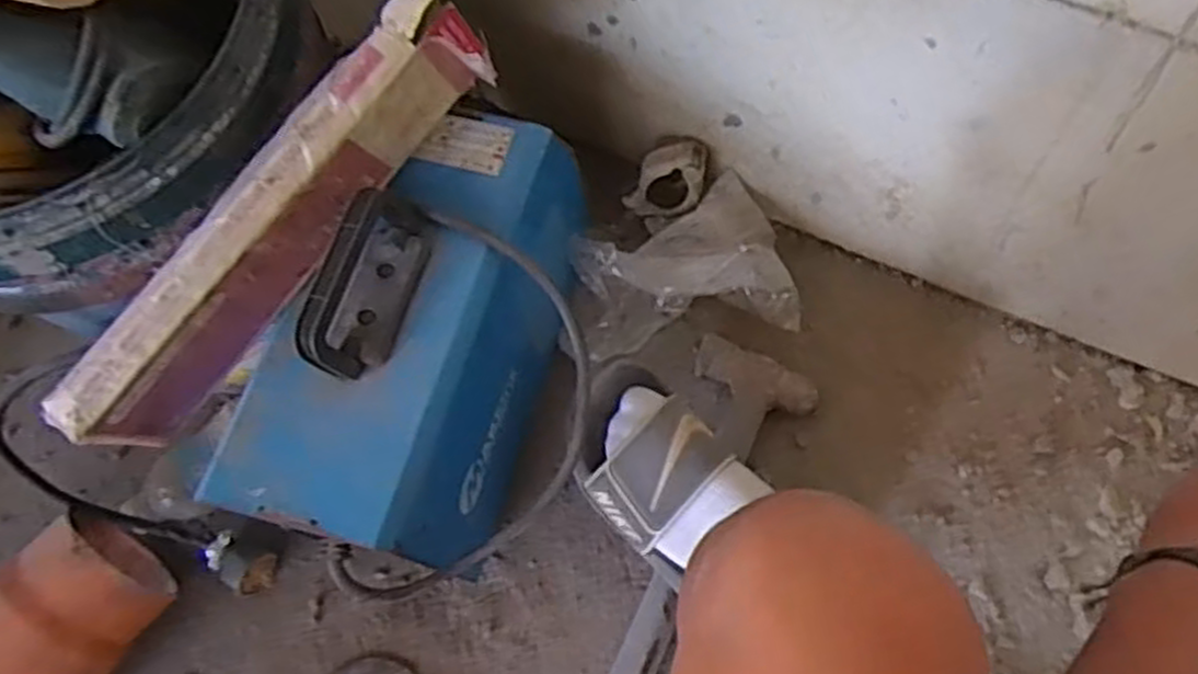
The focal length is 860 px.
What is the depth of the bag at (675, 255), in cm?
78.6
